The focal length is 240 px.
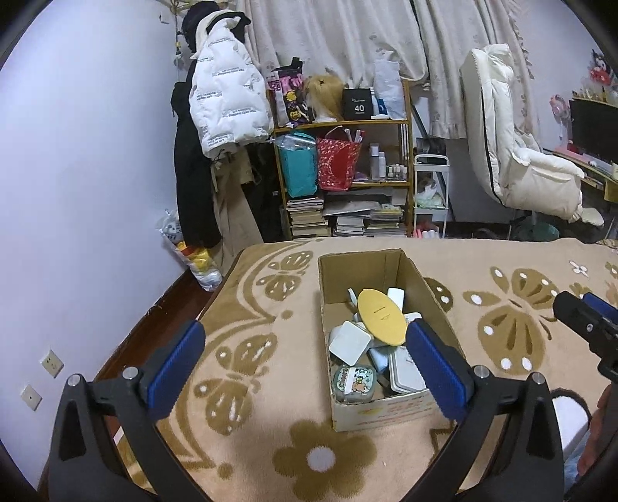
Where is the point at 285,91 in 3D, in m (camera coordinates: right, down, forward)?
(-0.097, -0.763, 0.943)

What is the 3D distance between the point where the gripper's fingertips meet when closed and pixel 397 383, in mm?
197

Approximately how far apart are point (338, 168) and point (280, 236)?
1.704 ft

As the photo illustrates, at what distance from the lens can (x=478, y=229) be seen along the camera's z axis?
129.4 centimetres

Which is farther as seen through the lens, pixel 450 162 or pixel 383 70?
pixel 450 162

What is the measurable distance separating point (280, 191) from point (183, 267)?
28.31 inches

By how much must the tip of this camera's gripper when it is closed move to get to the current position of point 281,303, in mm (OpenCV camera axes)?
(-49, 71, 354)

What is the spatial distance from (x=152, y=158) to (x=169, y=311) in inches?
32.82

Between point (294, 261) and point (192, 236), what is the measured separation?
2.306 feet

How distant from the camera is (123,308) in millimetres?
861

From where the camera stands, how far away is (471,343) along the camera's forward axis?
0.31m

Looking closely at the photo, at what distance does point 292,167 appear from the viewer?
3.663 feet

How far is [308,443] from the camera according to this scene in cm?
22.7

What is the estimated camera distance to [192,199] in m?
1.02

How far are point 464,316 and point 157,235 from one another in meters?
1.30

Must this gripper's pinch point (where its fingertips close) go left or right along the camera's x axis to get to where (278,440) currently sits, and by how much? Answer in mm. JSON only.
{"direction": "left", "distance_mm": 34}

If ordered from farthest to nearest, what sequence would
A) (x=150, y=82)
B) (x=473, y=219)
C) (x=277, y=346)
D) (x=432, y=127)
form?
(x=473, y=219)
(x=432, y=127)
(x=150, y=82)
(x=277, y=346)

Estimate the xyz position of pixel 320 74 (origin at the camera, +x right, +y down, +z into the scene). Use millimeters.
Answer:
(83, -980, 1049)

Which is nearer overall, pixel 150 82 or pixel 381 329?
pixel 381 329

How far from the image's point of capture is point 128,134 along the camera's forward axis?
815 millimetres

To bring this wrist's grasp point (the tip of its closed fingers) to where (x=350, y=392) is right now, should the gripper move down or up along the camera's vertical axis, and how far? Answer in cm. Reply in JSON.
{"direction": "down", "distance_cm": 14.2}

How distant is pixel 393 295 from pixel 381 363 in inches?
4.55

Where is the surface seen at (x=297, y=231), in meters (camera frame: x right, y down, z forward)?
(-0.045, -0.118, 1.330)

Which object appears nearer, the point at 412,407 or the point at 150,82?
the point at 412,407

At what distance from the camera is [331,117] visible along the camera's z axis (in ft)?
3.52

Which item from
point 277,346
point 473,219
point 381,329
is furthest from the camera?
point 473,219

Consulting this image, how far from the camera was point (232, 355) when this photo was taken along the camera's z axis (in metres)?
0.38
